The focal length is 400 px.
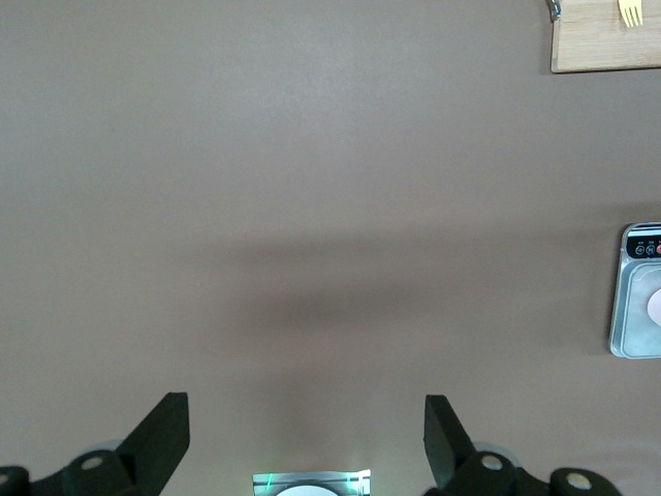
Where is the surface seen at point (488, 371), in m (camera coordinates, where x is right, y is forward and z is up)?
(0.237, 0.613, -0.183)

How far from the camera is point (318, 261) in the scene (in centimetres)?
56.4

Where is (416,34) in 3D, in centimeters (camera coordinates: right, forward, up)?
(10.2, 49.1, 26.9)

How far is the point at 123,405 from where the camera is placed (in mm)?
620

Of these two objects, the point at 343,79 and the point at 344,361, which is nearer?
the point at 343,79

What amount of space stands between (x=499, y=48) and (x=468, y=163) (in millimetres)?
145

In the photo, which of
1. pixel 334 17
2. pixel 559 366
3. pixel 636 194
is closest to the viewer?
pixel 334 17

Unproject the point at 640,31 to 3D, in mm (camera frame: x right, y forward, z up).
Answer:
(381, 495, 274)

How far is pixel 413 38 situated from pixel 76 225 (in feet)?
1.670

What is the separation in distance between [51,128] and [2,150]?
73 millimetres

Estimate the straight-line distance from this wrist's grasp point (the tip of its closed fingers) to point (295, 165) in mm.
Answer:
408

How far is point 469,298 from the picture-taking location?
0.582 metres

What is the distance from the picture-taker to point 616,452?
2.153ft

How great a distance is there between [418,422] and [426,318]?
0.178m

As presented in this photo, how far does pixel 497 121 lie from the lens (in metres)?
0.519

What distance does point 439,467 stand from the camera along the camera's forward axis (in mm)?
129

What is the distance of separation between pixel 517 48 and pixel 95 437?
83.5 centimetres

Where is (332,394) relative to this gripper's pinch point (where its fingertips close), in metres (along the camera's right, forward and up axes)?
(0.008, 0.456, -0.157)

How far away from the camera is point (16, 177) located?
52.8 centimetres

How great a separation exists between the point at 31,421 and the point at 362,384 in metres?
0.523

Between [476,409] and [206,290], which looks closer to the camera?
[206,290]

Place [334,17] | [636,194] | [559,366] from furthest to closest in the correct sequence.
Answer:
[559,366], [636,194], [334,17]

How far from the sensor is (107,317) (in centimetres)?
58.2

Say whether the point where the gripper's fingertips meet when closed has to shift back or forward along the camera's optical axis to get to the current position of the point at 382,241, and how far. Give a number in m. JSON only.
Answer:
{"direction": "forward", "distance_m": 0.394}

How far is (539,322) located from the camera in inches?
23.37

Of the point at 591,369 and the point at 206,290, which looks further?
the point at 591,369

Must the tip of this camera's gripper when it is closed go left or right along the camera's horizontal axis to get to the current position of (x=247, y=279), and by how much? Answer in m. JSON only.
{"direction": "left", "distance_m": 0.112}
